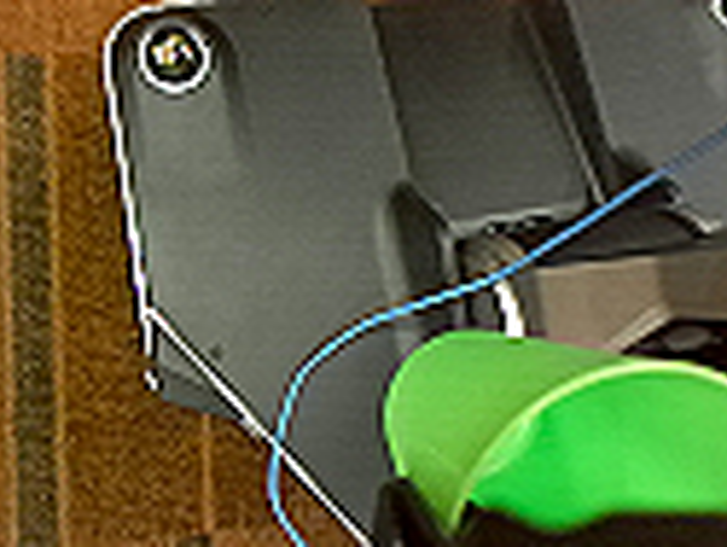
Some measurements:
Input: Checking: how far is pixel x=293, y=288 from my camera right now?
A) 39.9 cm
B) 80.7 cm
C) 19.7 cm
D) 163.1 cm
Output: A
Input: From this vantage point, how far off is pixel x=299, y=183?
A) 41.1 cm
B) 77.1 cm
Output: A
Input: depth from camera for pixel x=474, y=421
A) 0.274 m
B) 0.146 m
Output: B
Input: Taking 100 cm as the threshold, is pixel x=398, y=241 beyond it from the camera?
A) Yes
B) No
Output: B
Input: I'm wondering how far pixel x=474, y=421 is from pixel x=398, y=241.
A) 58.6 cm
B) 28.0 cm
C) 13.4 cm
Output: B
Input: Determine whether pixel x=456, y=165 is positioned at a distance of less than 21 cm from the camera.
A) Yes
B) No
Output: B
